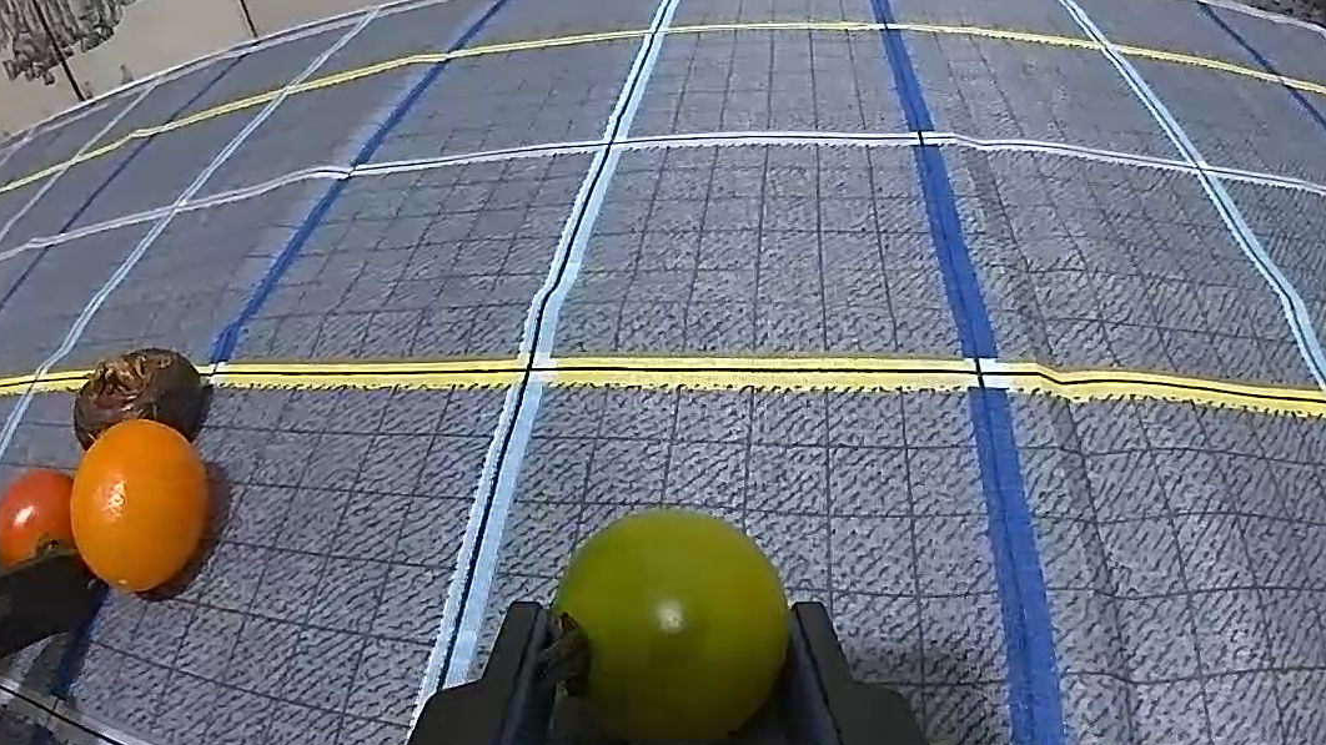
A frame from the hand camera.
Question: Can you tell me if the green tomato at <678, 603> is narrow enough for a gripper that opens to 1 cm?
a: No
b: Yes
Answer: a: No

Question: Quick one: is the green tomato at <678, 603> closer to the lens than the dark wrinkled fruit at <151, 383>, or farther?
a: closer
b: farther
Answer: a: closer

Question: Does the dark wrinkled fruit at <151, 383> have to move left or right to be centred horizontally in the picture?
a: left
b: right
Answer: b: right

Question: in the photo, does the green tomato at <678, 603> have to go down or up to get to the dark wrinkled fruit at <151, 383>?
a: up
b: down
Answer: a: up

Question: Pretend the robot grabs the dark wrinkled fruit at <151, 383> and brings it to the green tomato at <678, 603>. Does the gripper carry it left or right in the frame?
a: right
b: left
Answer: a: right

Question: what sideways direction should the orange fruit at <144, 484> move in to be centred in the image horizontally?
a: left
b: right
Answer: b: right

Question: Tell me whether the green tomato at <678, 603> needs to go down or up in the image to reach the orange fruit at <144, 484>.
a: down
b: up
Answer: b: up

